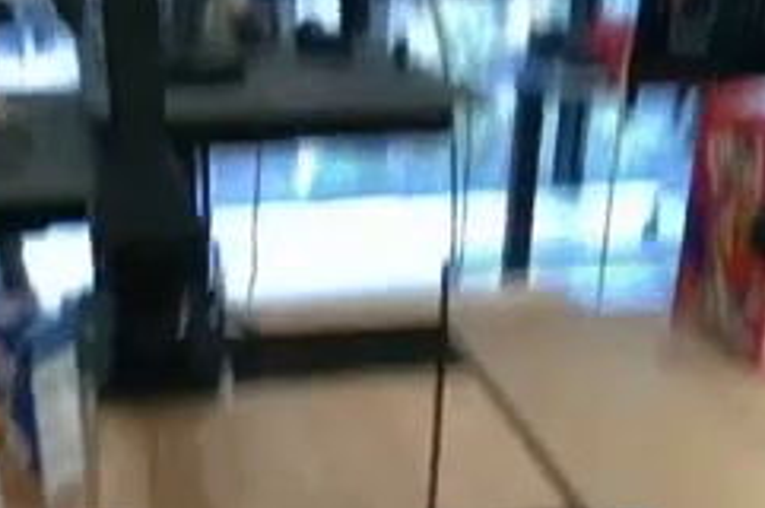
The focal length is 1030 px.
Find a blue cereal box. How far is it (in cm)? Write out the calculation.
Pixel: (17, 344)
Endpoints: (14, 295), (27, 466)
Apparent size = sqrt((27 - 14)**2 + (466 - 295)**2) = 171 px
True size ~ 11.1 cm
Distance from the camera = focal length * true size / apparent size = 1030 * 11.1 / 171 = 66.9 cm
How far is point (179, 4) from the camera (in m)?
0.427
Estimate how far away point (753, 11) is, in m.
2.318
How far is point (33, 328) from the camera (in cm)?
63.5
